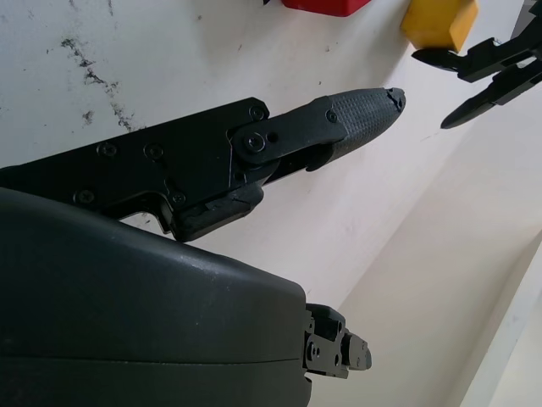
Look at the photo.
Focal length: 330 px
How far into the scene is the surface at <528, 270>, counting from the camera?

696 millimetres

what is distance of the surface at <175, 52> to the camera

163 millimetres

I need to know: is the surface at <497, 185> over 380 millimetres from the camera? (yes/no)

yes

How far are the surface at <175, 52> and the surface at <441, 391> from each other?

840 millimetres

